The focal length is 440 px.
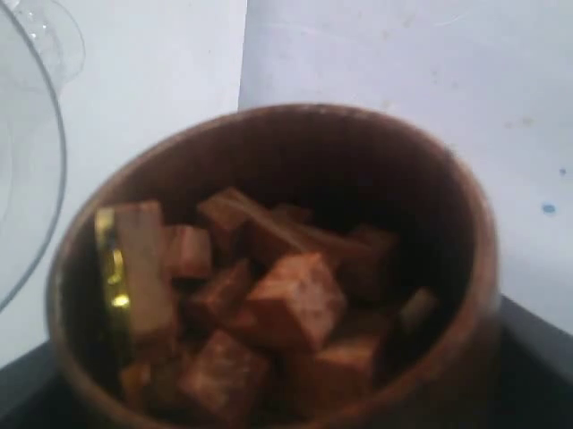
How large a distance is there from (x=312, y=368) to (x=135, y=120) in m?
0.34

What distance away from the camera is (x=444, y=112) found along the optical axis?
526 millimetres

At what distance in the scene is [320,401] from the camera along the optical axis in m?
0.07

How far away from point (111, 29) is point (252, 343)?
348 mm

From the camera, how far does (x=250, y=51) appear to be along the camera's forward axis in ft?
2.16

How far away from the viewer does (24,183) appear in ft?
0.89

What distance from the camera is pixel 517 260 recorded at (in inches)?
17.96

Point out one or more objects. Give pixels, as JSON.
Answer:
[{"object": "brown chunks", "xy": [292, 298]}]

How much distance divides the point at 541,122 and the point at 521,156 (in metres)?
0.04

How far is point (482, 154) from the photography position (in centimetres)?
49.8

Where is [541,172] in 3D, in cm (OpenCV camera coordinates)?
(26.9, -2.5, 46.9)

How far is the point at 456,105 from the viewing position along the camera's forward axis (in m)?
0.52

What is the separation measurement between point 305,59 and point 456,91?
210 millimetres

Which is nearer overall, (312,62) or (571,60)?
(571,60)

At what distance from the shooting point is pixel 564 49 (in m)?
0.48

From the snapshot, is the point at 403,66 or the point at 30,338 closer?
the point at 30,338

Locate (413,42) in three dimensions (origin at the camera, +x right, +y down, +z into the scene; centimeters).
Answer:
(16.2, -19.5, 56.4)

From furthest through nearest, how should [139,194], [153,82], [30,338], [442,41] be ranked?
1. [442,41]
2. [153,82]
3. [30,338]
4. [139,194]
